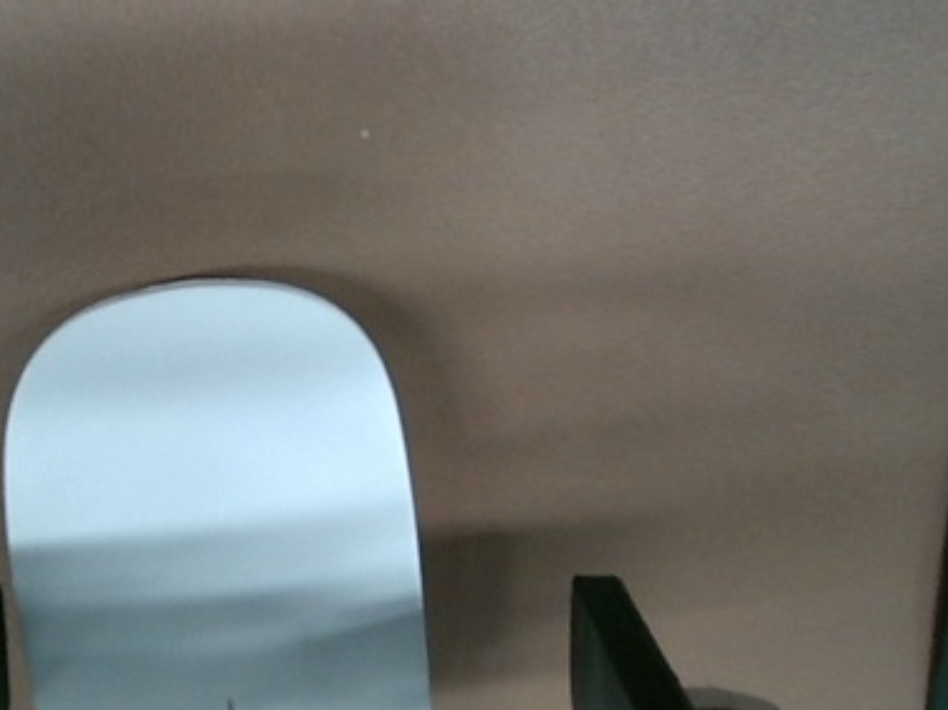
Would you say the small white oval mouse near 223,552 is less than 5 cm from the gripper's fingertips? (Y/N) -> Y
